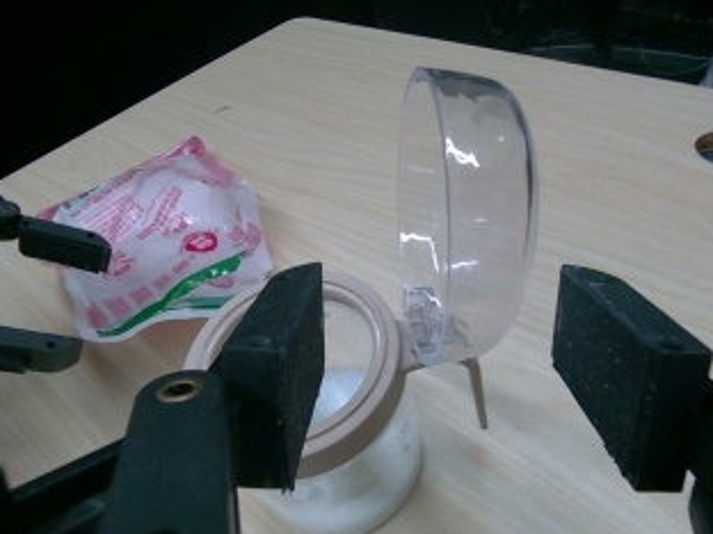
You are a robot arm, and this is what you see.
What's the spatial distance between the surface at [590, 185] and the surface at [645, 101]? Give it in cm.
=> About 12.9 cm, straight-line.
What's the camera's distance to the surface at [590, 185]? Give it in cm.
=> 34.5 cm or so.
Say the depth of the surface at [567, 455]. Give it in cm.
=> The surface at [567, 455] sits about 22.4 cm away.
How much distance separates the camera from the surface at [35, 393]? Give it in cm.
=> Its depth is about 31.1 cm.
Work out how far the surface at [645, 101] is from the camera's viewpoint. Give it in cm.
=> The camera is 40.5 cm from the surface at [645, 101].
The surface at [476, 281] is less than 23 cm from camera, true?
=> Yes
